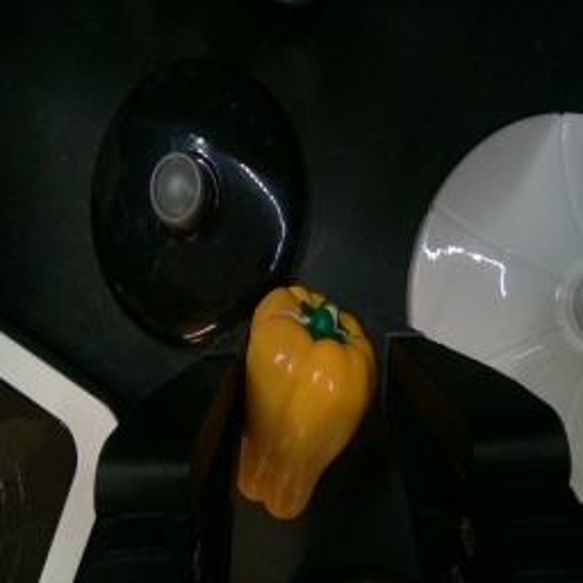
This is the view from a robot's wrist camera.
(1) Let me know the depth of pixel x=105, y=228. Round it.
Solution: Looks like 17 centimetres.
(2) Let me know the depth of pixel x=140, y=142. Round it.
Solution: Looks like 17 centimetres.
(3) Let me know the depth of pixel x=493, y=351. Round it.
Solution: Looks like 17 centimetres.
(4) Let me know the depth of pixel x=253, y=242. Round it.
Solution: Looks like 17 centimetres.
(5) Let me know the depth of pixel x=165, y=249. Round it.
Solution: Looks like 17 centimetres.
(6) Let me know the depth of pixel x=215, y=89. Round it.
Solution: Looks like 17 centimetres.
